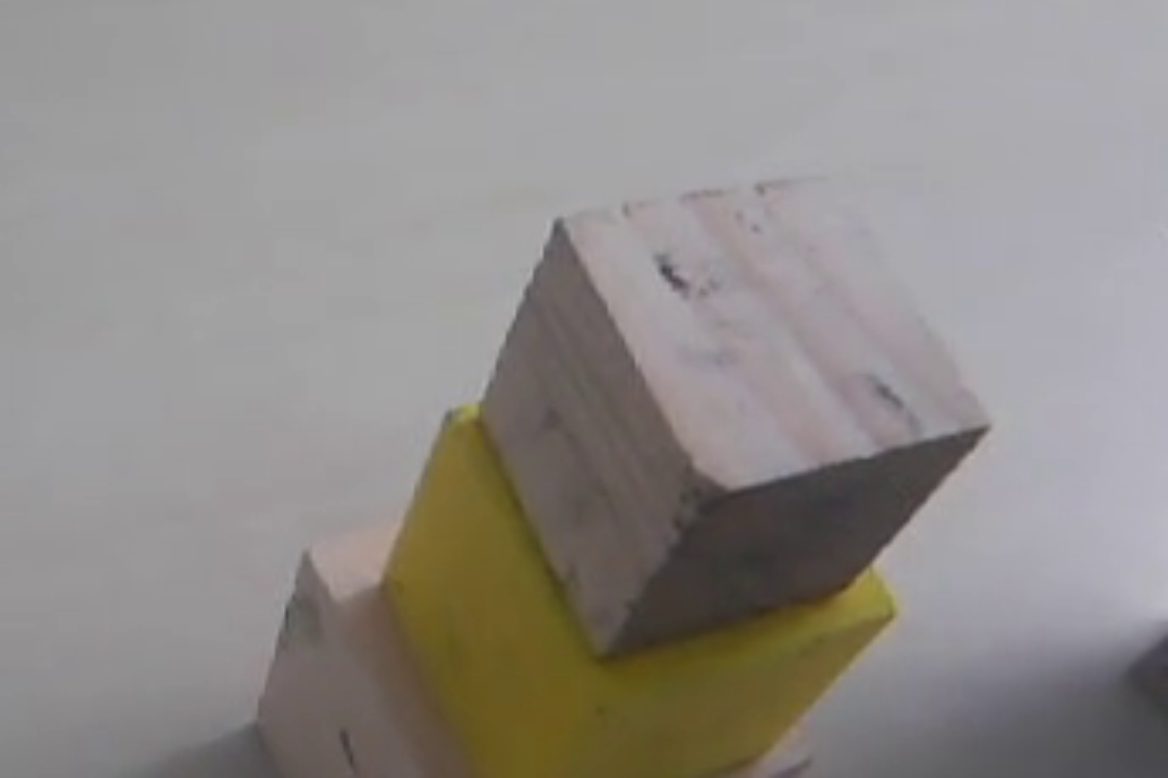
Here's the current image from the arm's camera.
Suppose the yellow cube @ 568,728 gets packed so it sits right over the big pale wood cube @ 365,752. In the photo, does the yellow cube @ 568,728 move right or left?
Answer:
Left.
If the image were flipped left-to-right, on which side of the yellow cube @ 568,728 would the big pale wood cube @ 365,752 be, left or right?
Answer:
Right.
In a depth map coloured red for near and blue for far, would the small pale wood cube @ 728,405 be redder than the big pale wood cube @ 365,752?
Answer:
Yes.
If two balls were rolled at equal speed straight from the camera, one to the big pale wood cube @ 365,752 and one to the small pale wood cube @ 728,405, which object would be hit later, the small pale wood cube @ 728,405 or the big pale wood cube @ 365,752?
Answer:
The big pale wood cube.
